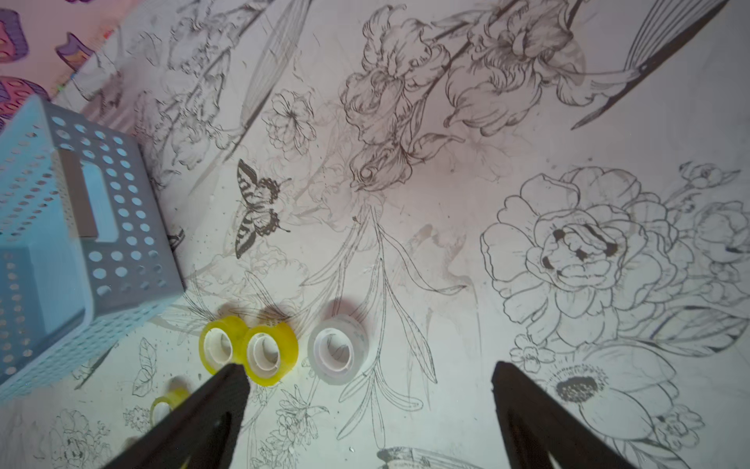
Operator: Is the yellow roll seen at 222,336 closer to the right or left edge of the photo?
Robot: left
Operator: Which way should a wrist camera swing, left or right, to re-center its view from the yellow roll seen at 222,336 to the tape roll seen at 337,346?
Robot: right
